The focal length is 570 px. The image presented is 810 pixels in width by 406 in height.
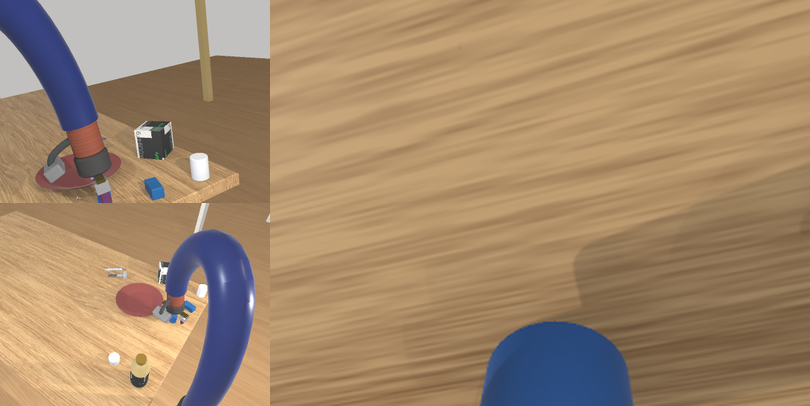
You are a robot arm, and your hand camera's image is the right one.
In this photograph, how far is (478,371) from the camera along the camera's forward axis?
0.116 metres

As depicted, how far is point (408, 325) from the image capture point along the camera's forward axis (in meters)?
0.112

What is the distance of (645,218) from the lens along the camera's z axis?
101mm

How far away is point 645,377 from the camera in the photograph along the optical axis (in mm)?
115

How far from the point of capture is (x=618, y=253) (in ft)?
0.341

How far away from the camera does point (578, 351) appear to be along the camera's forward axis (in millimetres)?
101

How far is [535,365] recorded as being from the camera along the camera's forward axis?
0.320 feet
